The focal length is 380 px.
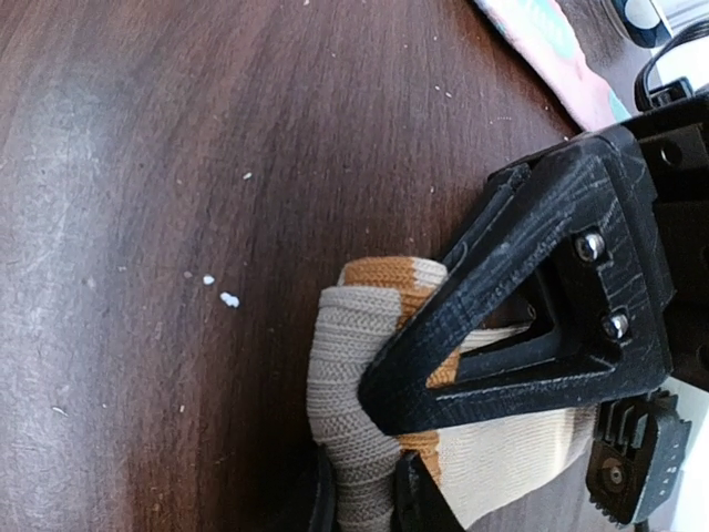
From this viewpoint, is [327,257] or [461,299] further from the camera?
[327,257]

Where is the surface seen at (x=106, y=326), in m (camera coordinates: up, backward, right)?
(-0.014, -0.072, -0.058)

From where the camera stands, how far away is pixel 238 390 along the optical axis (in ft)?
0.282

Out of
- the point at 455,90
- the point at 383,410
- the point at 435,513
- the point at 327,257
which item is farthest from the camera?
the point at 455,90

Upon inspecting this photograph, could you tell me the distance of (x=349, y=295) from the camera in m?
0.090

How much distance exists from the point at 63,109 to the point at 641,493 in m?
0.210

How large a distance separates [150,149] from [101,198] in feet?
0.057

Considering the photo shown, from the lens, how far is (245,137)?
94mm

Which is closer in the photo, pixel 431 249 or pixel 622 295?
pixel 622 295

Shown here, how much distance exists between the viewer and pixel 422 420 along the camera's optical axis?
0.266ft

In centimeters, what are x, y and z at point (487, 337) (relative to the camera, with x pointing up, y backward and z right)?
(-2.5, -11.9, 4.3)

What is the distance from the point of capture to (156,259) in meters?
0.080

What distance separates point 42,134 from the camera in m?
0.066

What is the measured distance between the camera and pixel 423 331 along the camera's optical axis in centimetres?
7.9

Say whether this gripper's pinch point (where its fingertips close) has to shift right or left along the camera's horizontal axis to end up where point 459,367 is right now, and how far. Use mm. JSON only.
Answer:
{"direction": "right", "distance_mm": 26}

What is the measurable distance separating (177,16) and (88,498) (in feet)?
0.435

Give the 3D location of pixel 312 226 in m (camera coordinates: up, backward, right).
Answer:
(0.010, -0.101, -0.013)

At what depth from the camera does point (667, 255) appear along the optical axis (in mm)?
68

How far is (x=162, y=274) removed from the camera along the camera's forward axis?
0.080m

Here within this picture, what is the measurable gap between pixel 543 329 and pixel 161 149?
11.9cm

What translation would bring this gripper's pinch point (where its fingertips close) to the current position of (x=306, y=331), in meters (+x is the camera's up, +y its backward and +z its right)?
(0.037, -0.004, -0.016)

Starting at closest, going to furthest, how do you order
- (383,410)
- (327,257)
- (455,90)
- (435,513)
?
1. (435,513)
2. (383,410)
3. (327,257)
4. (455,90)

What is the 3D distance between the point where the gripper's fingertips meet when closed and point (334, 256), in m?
0.058

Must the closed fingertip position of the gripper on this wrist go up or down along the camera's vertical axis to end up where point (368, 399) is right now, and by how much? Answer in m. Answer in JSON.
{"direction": "up", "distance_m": 0.023}

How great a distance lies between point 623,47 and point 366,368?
18.44 inches

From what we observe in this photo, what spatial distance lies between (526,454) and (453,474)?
40 mm

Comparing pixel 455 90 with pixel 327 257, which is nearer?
pixel 327 257
